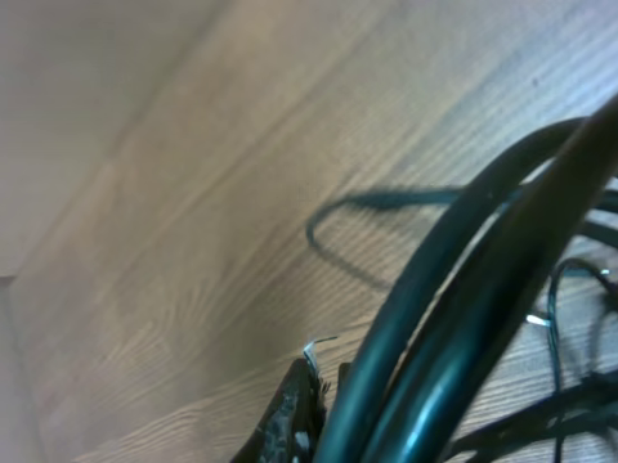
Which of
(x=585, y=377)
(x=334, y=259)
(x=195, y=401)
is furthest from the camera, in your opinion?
(x=195, y=401)

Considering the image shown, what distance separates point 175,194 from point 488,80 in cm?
38.9

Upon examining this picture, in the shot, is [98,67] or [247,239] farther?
[98,67]

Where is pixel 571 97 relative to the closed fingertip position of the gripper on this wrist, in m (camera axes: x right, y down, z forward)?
(0.168, -0.124, 0.170)

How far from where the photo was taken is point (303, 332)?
416mm

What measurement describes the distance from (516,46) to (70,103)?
50.2cm

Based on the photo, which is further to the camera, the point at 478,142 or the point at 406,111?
the point at 406,111

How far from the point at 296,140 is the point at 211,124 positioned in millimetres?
132

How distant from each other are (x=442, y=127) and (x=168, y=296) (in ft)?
1.339

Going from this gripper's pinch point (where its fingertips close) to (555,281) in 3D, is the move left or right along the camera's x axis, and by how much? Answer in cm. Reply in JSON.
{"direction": "right", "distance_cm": 16.4}

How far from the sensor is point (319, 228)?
399mm

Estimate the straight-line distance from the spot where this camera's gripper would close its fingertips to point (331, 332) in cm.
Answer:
30.7

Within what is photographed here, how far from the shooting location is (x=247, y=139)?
45.4 cm

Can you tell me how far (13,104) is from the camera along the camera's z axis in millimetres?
494

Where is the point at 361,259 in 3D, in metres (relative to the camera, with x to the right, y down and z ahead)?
(0.047, 0.025, 0.371)

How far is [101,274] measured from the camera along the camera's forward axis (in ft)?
2.185

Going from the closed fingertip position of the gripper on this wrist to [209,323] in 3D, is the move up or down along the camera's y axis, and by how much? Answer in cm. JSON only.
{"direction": "down", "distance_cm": 7.5}

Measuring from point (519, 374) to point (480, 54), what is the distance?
0.236 metres

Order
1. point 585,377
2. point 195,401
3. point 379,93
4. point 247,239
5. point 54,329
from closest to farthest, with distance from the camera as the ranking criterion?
point 585,377
point 379,93
point 247,239
point 195,401
point 54,329

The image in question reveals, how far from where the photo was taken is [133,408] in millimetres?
623

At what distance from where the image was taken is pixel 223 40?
473 mm

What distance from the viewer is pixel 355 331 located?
1.240ft

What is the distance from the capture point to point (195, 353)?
0.525 metres

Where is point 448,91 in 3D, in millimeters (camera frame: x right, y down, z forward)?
(108, -108, 316)

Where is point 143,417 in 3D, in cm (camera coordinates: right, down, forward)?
(-23.4, 26.5, 60.7)

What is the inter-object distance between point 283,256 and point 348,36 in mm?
217

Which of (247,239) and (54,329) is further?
(54,329)
